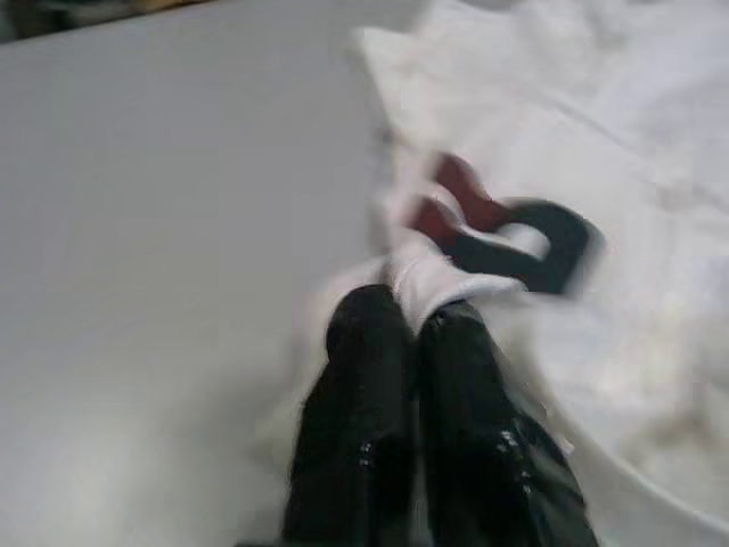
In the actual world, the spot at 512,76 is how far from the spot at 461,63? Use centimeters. 4 cm
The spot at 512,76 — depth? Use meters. 0.31 m
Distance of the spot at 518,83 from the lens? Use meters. 0.30 m
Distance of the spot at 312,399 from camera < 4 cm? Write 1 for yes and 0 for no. 0
